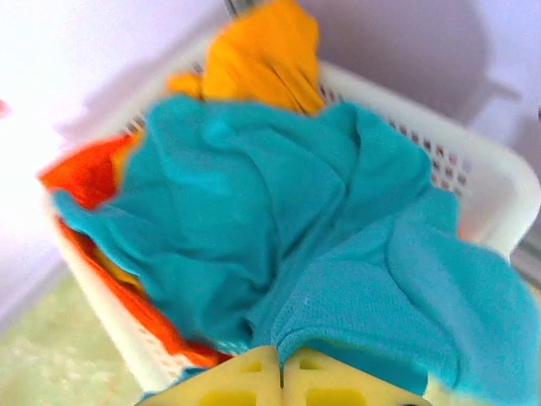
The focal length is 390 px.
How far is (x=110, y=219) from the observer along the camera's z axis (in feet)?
0.992

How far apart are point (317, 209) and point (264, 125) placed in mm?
88

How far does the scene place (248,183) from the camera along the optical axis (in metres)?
0.316

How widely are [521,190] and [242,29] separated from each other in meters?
0.256

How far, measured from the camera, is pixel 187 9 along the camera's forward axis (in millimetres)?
410

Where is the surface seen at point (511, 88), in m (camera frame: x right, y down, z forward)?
(0.167, -0.079, 0.266)

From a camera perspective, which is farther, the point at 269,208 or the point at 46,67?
the point at 46,67

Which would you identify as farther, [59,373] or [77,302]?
[77,302]

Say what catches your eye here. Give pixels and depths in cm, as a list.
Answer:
- teal t-shirt (281, 204): 30.0 cm
- orange-yellow t-shirt (256, 59): 33.7 cm

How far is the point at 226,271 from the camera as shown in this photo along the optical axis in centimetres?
29.6

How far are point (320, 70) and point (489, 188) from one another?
16.1 cm

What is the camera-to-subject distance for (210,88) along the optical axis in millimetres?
356

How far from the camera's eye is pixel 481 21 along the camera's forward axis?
248 mm

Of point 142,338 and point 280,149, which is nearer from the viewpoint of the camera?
point 142,338

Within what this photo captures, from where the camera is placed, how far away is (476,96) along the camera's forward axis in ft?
0.968

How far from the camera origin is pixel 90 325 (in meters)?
0.406

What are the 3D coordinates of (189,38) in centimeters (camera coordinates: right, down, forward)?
(-9.0, -18.1, 43.0)

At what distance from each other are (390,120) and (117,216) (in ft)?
0.744
